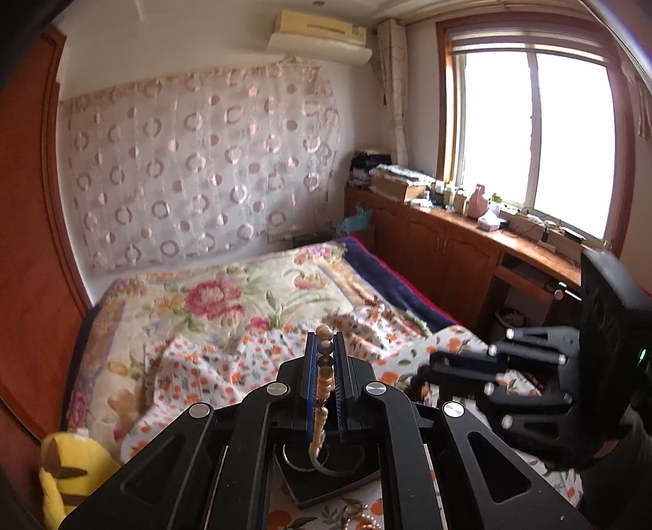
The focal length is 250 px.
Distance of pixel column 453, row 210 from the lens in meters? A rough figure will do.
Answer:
About 1.6 m
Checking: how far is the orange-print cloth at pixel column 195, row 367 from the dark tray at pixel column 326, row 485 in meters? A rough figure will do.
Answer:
About 0.5 m
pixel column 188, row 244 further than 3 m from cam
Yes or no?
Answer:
No
